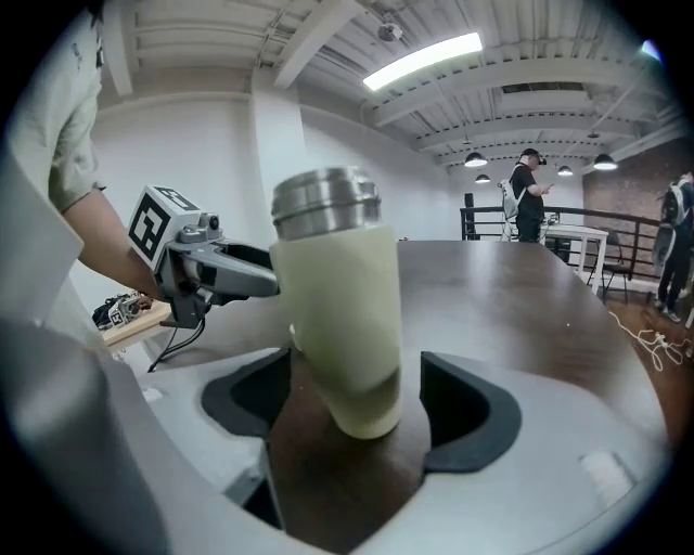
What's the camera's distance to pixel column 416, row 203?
3496mm
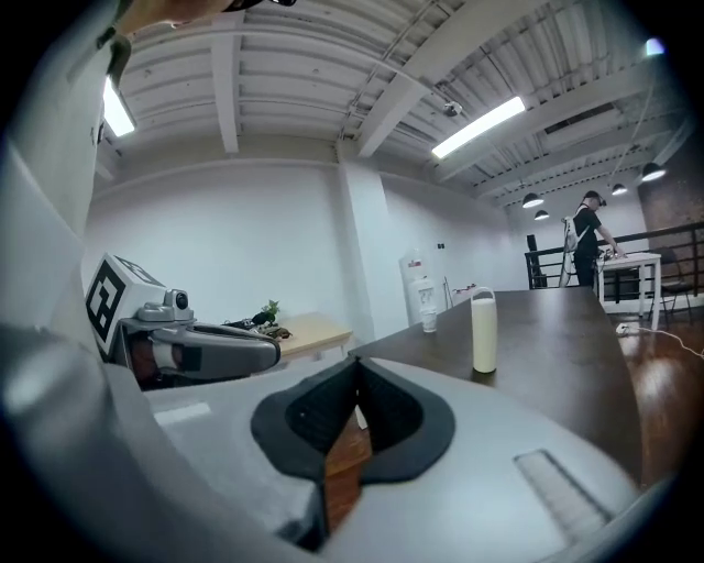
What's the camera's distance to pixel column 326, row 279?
1875mm
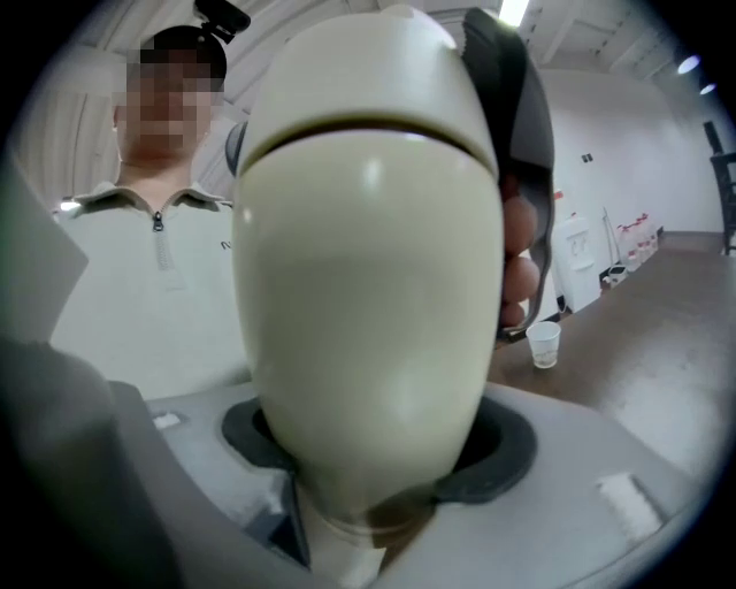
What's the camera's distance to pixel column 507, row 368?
367mm
